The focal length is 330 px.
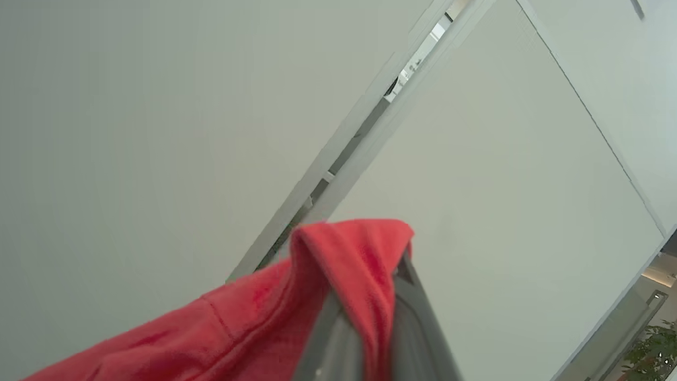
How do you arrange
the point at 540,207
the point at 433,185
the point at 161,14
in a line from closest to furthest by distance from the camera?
the point at 161,14, the point at 433,185, the point at 540,207

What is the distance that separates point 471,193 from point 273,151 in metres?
0.435

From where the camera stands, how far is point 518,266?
0.811 metres

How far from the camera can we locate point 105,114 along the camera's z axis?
0.503 m

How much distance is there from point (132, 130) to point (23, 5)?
0.195 metres

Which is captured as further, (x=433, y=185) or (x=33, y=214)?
(x=433, y=185)

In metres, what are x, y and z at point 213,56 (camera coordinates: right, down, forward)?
(-0.187, -0.201, 0.520)

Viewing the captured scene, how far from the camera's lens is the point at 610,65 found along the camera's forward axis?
2.426ft

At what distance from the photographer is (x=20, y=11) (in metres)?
0.444

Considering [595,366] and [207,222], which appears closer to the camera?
[207,222]

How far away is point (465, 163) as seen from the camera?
68.8 cm

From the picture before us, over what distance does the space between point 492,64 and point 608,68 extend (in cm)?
35.3

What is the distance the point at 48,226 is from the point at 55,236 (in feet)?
0.061

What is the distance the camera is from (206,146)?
1.813ft

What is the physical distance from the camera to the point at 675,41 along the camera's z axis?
78.3 cm

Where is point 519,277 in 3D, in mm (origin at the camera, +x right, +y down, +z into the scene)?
(479, 232, 824)

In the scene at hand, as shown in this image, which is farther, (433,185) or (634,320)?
(634,320)

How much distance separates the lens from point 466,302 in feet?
2.610

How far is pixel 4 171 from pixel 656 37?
53.51 inches

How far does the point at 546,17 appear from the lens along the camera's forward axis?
0.657 meters

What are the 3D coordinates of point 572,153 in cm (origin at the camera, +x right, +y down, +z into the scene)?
(57.6, -9.2, 76.5)

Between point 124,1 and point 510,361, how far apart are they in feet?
3.914

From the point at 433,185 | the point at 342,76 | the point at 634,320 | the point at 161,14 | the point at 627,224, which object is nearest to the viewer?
the point at 161,14
